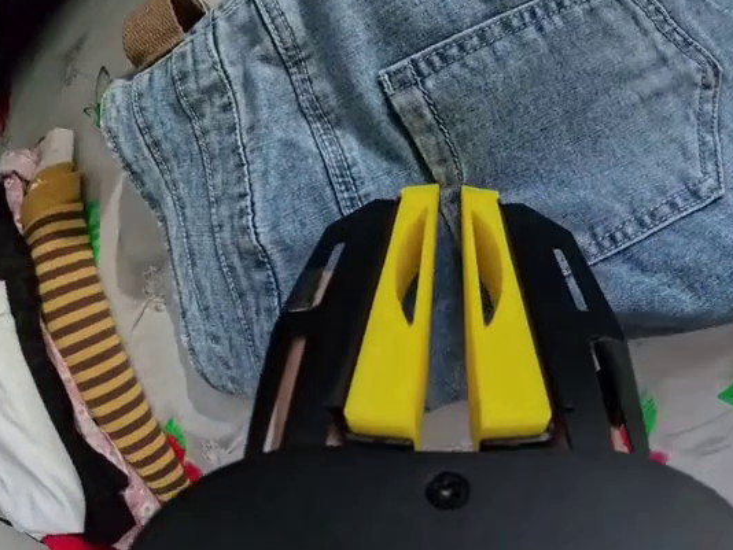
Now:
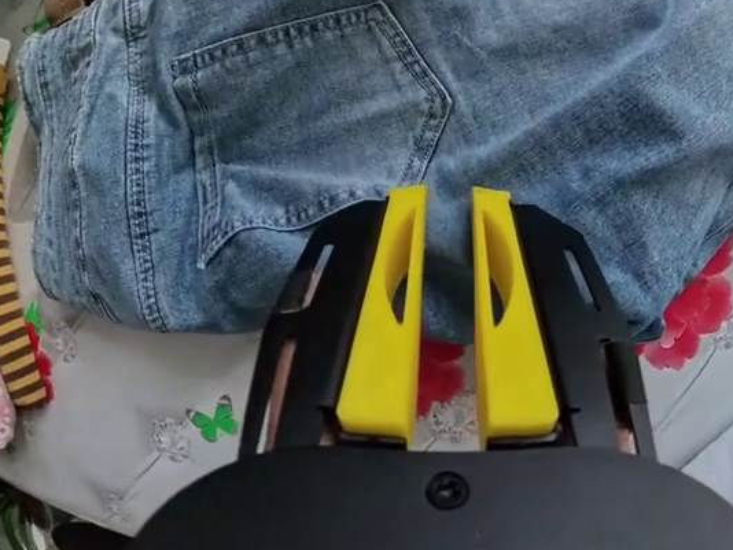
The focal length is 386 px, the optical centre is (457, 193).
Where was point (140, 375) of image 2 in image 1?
hidden
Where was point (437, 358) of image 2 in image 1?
hidden
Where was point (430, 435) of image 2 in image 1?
hidden
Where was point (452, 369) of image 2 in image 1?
hidden
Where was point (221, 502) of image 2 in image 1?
on the gripper
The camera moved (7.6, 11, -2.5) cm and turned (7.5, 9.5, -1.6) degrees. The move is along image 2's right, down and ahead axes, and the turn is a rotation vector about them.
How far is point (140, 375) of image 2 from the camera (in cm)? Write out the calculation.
In image 1: hidden, so can't triangulate
Depth by eye ~ 18.8 cm
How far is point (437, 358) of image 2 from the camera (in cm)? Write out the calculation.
In image 1: hidden, so can't triangulate
Depth by eye ~ 20.8 cm
